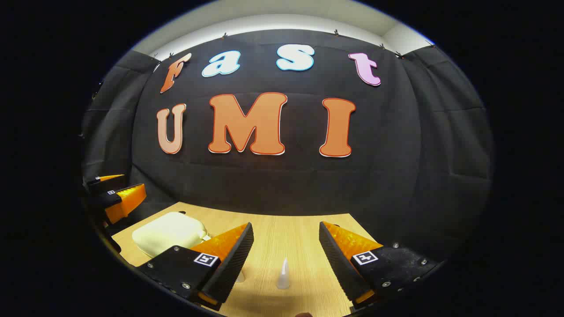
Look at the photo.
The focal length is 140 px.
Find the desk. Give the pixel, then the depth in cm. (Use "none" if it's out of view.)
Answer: (287,229), 58.8 centimeters
